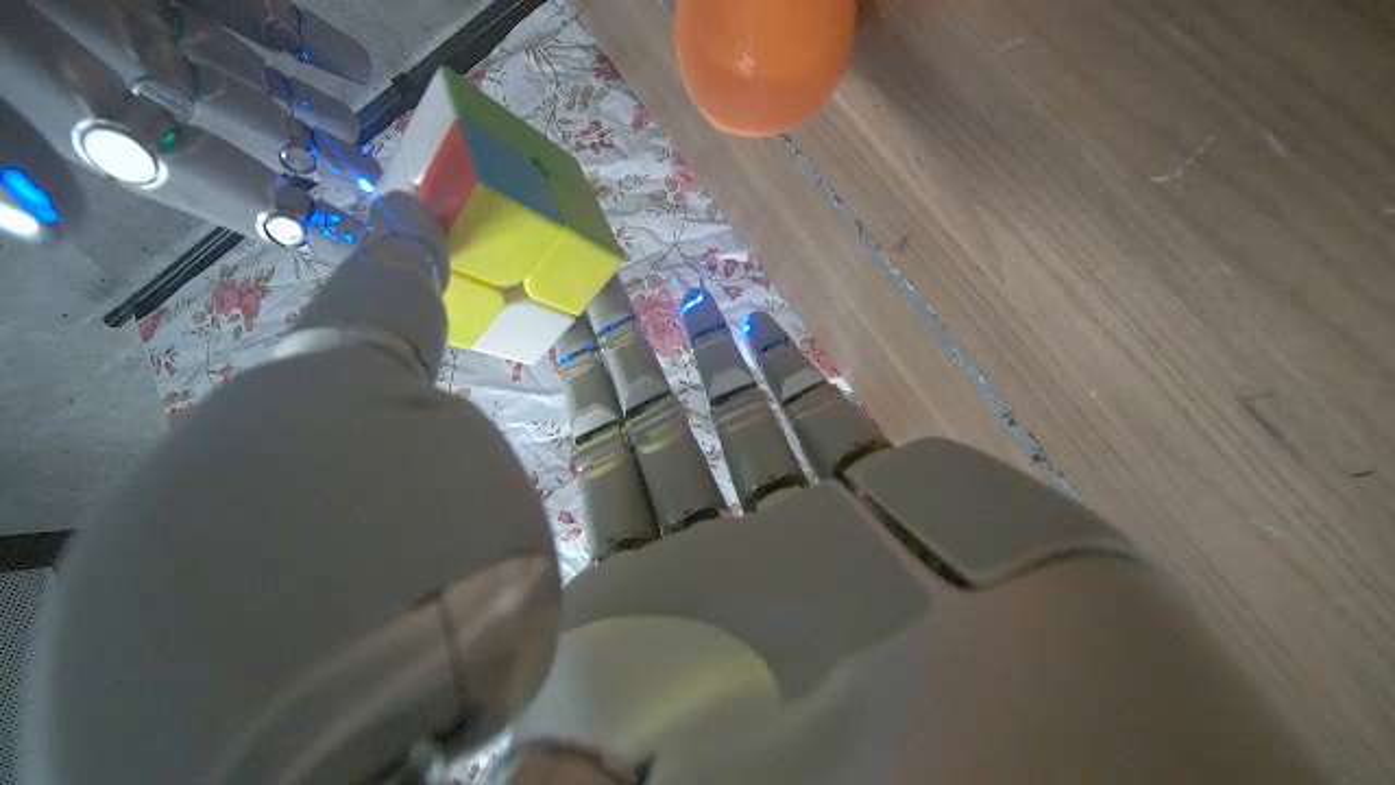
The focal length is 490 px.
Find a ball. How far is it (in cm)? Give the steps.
Position in the image: (761, 62)
Edges: (681, 69), (844, 69)
Span in the image = 844 - 681 = 163 px
Physical span: about 6.5 cm
Depth = focal length * physical span / span in the image = 490 * 6.5 / 163 = 19.5 cm
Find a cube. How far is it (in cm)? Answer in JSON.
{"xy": [506, 230], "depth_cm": 12.5}
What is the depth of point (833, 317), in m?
0.464
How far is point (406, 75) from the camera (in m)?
0.772
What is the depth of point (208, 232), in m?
0.787
